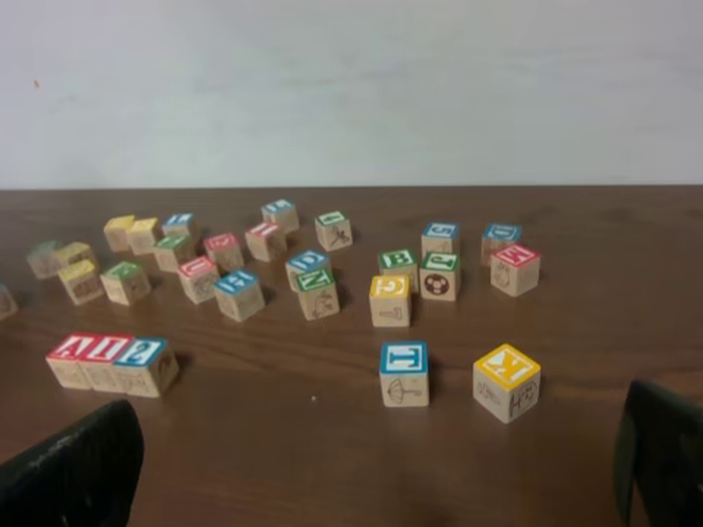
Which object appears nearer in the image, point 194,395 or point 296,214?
point 194,395

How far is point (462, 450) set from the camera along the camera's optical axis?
27.9 cm

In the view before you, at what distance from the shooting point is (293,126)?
2.069 ft

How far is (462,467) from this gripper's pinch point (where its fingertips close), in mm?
203

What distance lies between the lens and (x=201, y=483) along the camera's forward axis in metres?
0.285

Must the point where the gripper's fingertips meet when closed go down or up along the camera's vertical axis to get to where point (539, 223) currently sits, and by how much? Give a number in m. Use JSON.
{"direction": "up", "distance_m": 0.078}

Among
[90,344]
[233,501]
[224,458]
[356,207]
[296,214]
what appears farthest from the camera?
[356,207]

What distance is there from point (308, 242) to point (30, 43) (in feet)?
1.688

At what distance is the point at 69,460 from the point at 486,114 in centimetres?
56.2

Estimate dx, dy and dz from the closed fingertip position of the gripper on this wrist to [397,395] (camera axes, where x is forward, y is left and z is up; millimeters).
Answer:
(214, -27, -52)

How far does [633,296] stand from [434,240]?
0.566ft

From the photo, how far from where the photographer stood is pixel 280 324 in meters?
0.408

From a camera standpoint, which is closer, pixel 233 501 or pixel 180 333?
pixel 233 501

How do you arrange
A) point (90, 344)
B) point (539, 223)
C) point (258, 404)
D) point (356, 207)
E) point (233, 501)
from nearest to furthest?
point (233, 501) → point (258, 404) → point (90, 344) → point (539, 223) → point (356, 207)

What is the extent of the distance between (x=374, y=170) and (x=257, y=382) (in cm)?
36.5

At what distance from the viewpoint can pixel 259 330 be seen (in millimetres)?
404

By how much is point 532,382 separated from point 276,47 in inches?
19.41

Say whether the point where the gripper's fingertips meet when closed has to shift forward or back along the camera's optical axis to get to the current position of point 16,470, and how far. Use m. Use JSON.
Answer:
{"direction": "back", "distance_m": 0.025}

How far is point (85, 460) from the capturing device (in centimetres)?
7.9

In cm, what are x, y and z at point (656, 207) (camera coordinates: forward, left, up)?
(50.1, -33.2, 6.1)

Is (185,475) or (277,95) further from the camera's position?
(277,95)

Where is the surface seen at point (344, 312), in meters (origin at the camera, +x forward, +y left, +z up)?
(0.411, 0.005, -0.042)

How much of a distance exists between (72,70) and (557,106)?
651mm

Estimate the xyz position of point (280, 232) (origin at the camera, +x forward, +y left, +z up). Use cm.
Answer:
(50.2, 7.4, 3.3)

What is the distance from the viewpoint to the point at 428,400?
12.19 inches

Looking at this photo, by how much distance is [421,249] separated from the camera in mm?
486

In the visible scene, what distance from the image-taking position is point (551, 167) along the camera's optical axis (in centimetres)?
56.8
